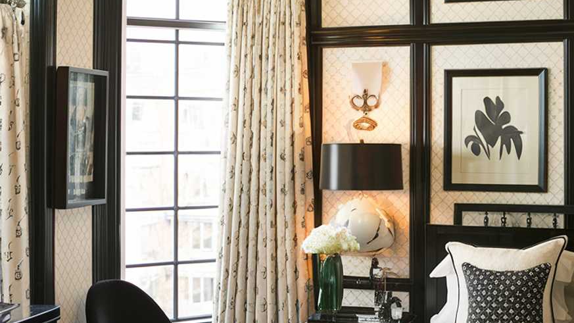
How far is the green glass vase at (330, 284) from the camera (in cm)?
488.7
